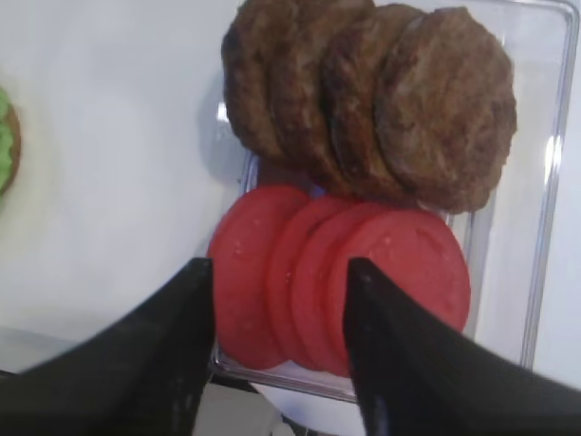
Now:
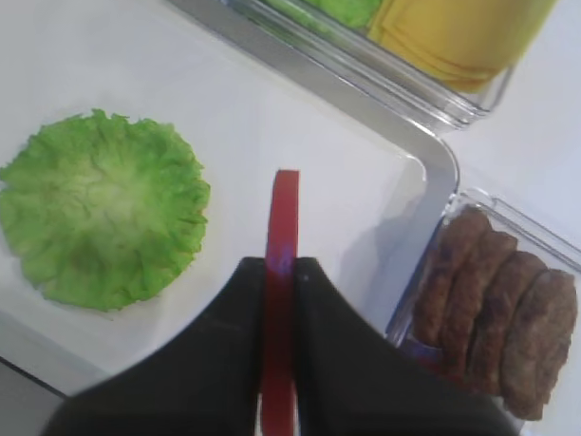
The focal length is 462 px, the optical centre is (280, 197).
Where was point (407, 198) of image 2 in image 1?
hidden
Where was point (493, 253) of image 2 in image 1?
[313, 18]
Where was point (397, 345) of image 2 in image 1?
[255, 182]
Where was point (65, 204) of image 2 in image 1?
out of view
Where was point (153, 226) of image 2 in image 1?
out of view
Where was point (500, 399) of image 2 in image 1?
[412, 198]
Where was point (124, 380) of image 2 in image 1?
on the gripper
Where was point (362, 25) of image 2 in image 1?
out of view
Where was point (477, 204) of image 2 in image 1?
out of view
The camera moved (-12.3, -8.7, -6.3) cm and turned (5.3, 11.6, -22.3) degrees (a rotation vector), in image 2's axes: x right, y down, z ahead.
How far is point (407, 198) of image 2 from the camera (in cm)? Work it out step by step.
In image 1: hidden, so can't triangulate
Estimated depth ~ 33.3 cm
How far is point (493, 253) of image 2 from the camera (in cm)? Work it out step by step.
In image 1: (313, 18)
Lens distortion: small
Corrected for the turn = (313, 18) rotated by (-5.3, -11.6, 22.3) degrees = (277, 73)
Parallax in x = 277 - 493 = -216 px
Pixels from centre = 277 - 280 = -3 px
Depth = (focal length * move right - pixels from centre * move ahead) / parallax = (462 * (-12.3) - (-3) * (-6.3)) / (-216) = (-5682.6 - 18.9) / (-216) = -5701.5 / (-216) = 26.4 cm
